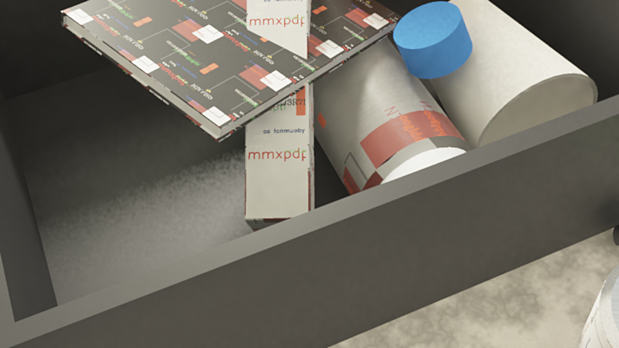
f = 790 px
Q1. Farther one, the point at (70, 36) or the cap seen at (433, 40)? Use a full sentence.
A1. In this photo, of the point at (70, 36) and the cap seen at (433, 40), the more distant one is the point at (70, 36).

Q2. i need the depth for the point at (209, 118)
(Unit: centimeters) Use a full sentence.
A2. Along the camera's viewing axis, the point at (209, 118) is 40 centimetres out.

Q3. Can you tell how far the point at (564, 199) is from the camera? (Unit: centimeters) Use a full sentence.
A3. The point at (564, 199) lies at roughly 44 centimetres from the camera.

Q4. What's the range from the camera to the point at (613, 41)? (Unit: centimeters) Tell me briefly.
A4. The point at (613, 41) is at a depth of 50 centimetres.

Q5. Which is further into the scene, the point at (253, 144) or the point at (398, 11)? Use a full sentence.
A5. Comparing the point at (253, 144) with the point at (398, 11), the object at greater depth is the point at (398, 11).

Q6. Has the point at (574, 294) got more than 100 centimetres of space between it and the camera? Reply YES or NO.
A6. NO

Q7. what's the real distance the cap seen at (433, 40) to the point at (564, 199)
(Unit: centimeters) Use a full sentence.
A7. The actual distance between the cap seen at (433, 40) and the point at (564, 199) is close to 12 centimetres.

